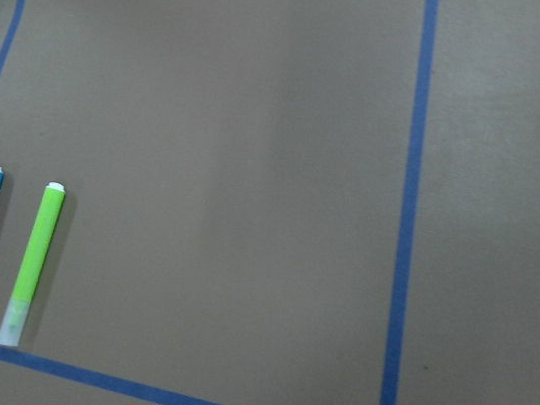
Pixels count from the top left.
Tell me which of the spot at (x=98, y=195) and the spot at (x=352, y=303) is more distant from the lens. the spot at (x=98, y=195)
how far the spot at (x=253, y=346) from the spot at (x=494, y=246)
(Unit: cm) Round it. 18 cm
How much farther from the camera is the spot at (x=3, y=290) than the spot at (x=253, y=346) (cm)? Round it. 5 cm
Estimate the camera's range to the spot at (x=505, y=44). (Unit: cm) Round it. 35 cm
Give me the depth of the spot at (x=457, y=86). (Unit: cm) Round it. 35 cm
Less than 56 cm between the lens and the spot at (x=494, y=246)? yes
